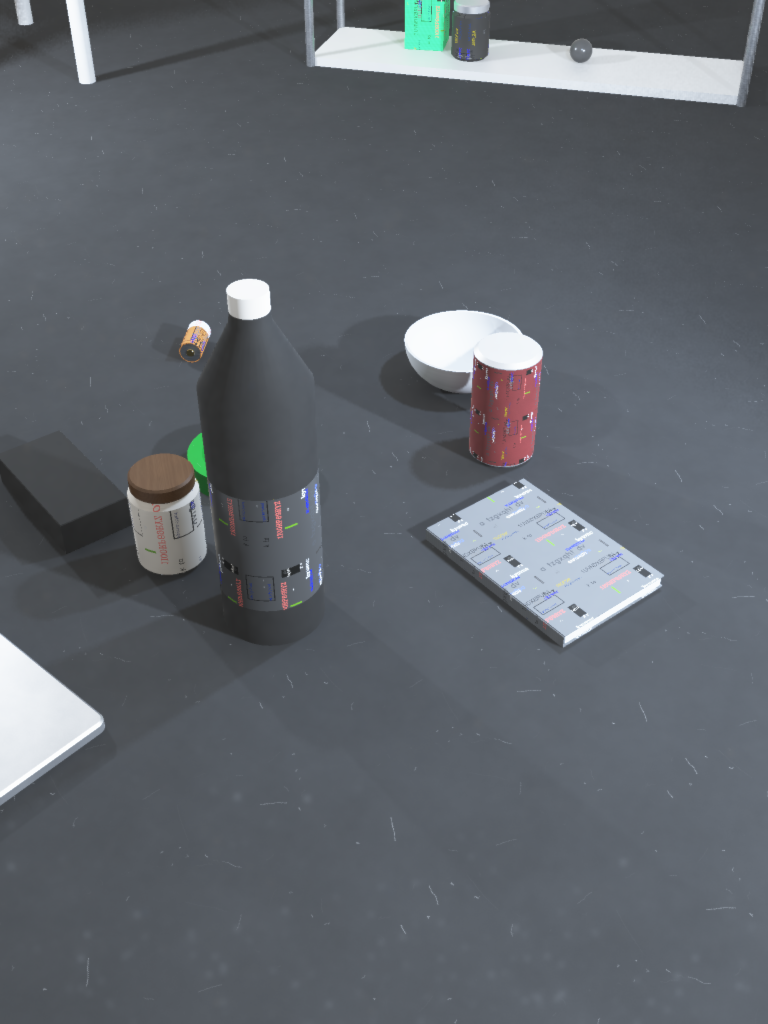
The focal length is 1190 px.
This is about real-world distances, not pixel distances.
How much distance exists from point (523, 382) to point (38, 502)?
0.467m

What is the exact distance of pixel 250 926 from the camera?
31.46 inches

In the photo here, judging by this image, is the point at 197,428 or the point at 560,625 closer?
the point at 560,625

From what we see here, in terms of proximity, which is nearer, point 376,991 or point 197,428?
point 376,991

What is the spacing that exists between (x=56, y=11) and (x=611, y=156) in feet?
4.099

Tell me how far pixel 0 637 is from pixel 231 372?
326 mm

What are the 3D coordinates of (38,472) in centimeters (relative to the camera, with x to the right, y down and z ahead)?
(-32.9, -3.8, 113.7)

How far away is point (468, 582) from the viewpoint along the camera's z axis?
1065 mm

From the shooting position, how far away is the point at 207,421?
2.890 ft

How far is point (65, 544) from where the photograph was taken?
1.089 metres

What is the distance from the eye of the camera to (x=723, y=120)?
192.6cm

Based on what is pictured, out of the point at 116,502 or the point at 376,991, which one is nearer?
the point at 376,991

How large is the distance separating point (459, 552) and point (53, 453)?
40.9 centimetres

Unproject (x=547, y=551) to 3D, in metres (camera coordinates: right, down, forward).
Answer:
(0.148, 0.036, 1.078)

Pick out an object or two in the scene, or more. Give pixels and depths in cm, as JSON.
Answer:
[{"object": "bowl", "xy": [450, 346], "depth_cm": 135.4}, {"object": "bottle", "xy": [262, 474], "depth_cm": 89.1}]

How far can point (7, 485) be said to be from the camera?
3.836 ft

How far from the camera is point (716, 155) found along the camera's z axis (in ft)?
5.953

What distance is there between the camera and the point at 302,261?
1.548 metres
